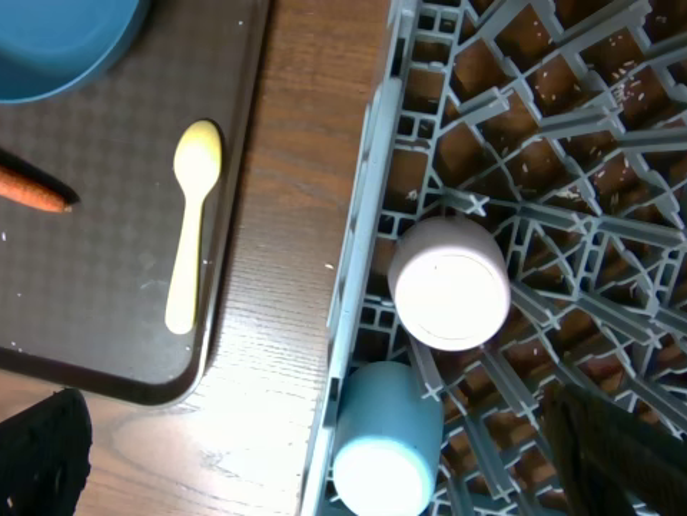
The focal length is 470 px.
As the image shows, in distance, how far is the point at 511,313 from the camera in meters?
0.34

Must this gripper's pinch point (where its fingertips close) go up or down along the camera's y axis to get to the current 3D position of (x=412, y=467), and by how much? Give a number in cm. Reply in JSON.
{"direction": "down", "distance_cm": 8.1}

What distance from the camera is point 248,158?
1.087 feet

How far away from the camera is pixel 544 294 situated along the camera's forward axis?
0.33 meters

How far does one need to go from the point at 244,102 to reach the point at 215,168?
0.165 ft

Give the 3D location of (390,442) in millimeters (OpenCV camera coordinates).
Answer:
(25, 102, 259)

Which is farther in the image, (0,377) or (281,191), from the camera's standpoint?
(0,377)

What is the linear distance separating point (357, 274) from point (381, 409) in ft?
0.30

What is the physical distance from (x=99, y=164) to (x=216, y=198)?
93 millimetres

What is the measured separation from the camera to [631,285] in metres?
0.33

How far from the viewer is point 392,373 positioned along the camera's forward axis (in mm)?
320

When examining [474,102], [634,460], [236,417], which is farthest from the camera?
[236,417]

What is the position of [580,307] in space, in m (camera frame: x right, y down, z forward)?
(0.157, 0.033, 0.321)

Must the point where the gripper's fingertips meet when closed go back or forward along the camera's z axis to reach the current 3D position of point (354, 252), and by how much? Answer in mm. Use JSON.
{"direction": "forward", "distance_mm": 146}

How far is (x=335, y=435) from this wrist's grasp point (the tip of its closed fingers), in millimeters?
199

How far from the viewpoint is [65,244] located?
34.5 centimetres

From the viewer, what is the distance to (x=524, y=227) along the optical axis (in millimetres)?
321

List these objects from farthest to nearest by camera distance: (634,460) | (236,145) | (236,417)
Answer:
(236,417), (236,145), (634,460)

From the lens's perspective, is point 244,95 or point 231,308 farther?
point 231,308

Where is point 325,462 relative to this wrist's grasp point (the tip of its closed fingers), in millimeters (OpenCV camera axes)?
(-3, 83, 172)

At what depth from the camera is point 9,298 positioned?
355mm

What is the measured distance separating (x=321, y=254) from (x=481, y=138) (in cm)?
13.5

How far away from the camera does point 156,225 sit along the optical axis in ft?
1.12

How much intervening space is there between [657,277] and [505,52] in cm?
17.9

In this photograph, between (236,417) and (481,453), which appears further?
(236,417)

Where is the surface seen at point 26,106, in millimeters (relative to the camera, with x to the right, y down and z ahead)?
(-236, -112, 326)

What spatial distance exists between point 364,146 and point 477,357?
0.566 ft
